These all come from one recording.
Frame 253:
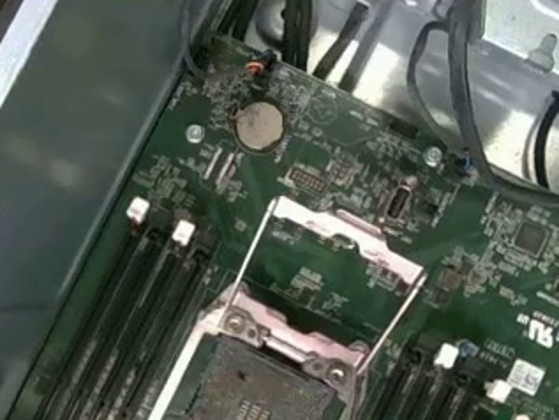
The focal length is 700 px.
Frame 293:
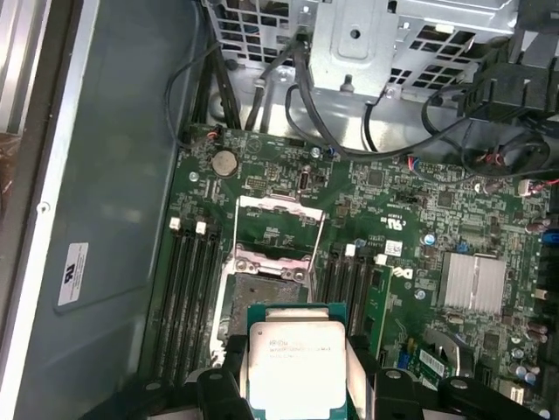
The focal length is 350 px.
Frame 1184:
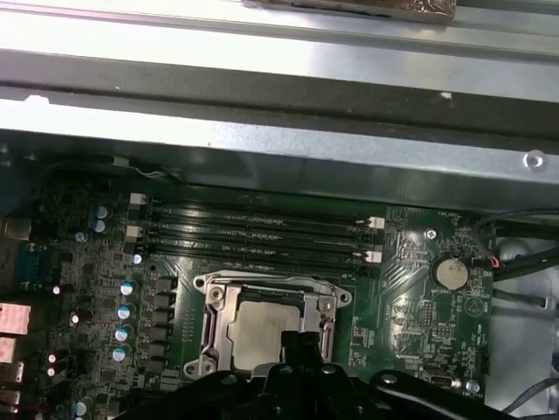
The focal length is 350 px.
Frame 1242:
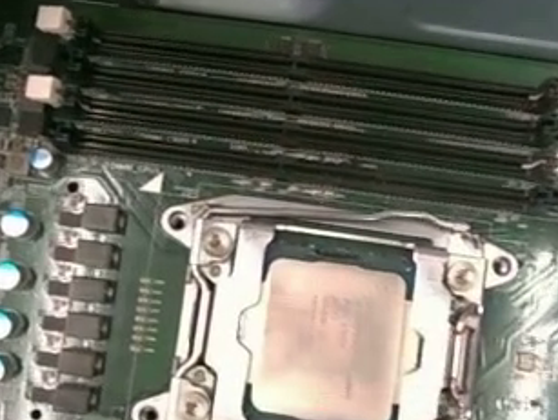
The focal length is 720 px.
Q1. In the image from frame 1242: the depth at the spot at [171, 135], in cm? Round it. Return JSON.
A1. {"result_cm": 21}

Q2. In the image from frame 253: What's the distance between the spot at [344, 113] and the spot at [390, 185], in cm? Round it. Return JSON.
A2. {"result_cm": 4}

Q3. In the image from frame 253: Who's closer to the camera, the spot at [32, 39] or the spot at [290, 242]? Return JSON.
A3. {"result": "spot at [32, 39]"}

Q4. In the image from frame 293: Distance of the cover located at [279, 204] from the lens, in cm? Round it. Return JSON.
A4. {"result_cm": 28}

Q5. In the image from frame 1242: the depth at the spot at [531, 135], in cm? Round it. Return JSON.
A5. {"result_cm": 21}

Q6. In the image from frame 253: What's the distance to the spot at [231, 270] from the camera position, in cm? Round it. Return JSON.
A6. {"result_cm": 29}

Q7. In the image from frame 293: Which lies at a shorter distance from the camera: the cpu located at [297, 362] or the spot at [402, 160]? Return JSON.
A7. {"result": "cpu located at [297, 362]"}

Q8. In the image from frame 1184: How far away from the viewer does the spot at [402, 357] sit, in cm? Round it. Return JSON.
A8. {"result_cm": 22}

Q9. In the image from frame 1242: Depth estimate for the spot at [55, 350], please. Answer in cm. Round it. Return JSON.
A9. {"result_cm": 20}

